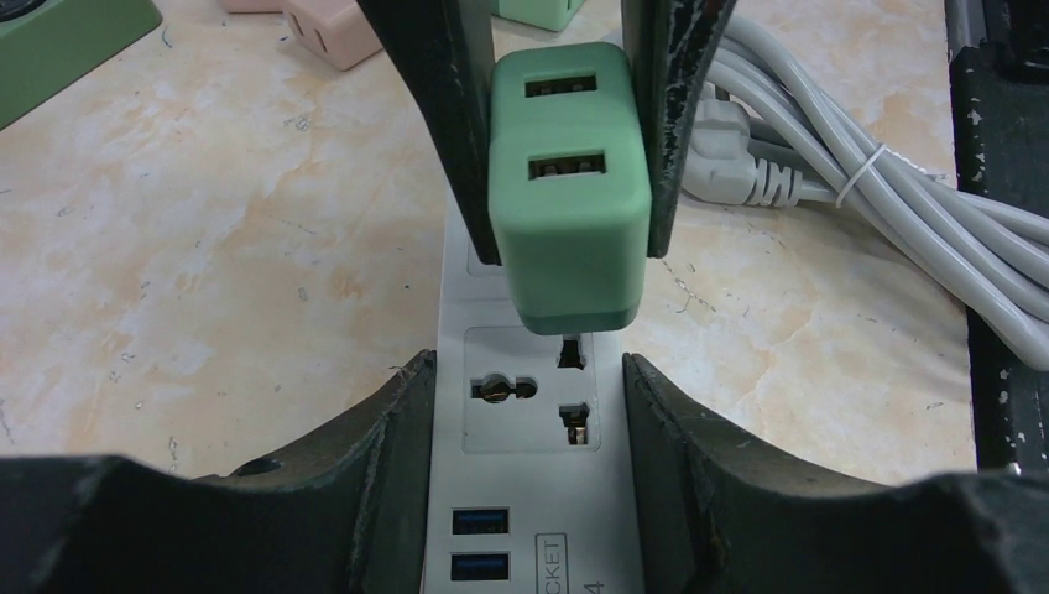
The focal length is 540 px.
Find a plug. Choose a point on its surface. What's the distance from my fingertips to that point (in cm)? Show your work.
Where the fingertips would meet: at (533, 366), depth: about 14.9 cm
Plug: at (569, 192), depth: about 8.3 cm
Forward = object depth - fingertip depth = 8.3 - 14.9 = -6.6 cm
Right of the fingertips: about 0.6 cm
Down from the fingertips: about -3.5 cm
Distance = sqrt(forward^2 + right^2 + down^2) = sqrt((-6.6)^2 + 0.6^2 + (-3.5)^2) = 7.5 cm
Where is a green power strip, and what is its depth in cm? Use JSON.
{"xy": [71, 34], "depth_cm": 23.5}
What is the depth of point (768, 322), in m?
0.180
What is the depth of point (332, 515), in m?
0.067
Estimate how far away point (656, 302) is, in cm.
18.5
